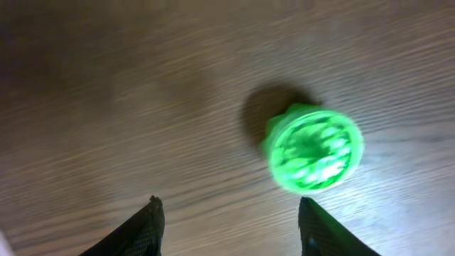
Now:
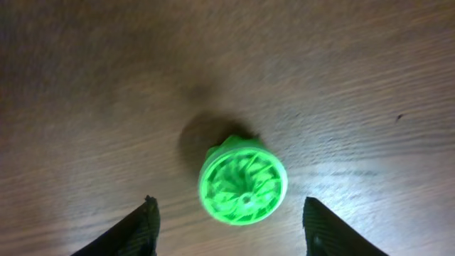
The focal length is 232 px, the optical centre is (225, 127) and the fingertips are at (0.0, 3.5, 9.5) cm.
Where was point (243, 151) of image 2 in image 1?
[317, 115]
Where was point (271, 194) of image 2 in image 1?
[345, 159]
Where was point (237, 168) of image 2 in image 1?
[311, 133]
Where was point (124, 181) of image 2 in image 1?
[185, 156]
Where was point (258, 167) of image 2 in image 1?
[333, 131]
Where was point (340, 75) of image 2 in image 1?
[410, 33]
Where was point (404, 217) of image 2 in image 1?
out of view
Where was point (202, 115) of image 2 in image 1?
[265, 83]
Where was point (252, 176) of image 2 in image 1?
[325, 141]
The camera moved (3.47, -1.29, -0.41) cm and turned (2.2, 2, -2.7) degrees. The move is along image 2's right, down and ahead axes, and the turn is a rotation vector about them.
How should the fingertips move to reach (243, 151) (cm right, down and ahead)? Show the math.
Match in image 1: (317, 115)
Lens distortion: small
Without the rotation = (317, 115) rotated by (-2.2, -2, 2.7) degrees = (308, 128)
Shift in x = 308 - 243 = 65 px
Pixels from centre = 308 - 225 = 83 px
Depth = (focal length * move right - pixels from centre * move ahead) / shift = (232 * 3.47 - 83 * (-0.41)) / 65 = (805.04 - (-34.03)) / 65 = 839.07 / 65 = 12.9 cm
Right of the camera = (x - centre x) * depth / focal length = (243 - 225) * 12.9 / 232 = 1.0 cm
Down from the camera = (y - centre y) * depth / focal length = (151 - 127) * 12.9 / 232 = 1.3 cm
From the fingertips = (right, down, depth) - fingertips = (1.0, 1.3, 12.9) - (0.0, 3.5, 9.5) = (1.0, -2.2, 3.4) cm
Between the fingers? no
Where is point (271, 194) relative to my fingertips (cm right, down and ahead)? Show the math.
Match in image 1: (345, 159)
Lens distortion: small
Without the rotation = (345, 159) rotated by (-2.2, -2, 2.7) degrees = (334, 173)
Shift in x = 334 - 271 = 63 px
Pixels from centre = 334 - 225 = 109 px
Depth = (focal length * move right - pixels from centre * move ahead) / shift = (232 * 3.47 - 109 * (-0.41)) / 63 = (805.04 - (-44.69)) / 63 = 849.73 / 63 = 13.5 cm
Right of the camera = (x - centre x) * depth / focal length = (271 - 225) * 13.5 / 232 = 2.7 cm
Down from the camera = (y - centre y) * depth / focal length = (194 - 127) * 13.5 / 232 = 3.9 cm
From the fingertips = (right, down, depth) - fingertips = (2.7, 3.9, 13.5) - (0.0, 3.5, 9.5) = (2.7, 0.4, 4.0) cm
Between the fingers? no
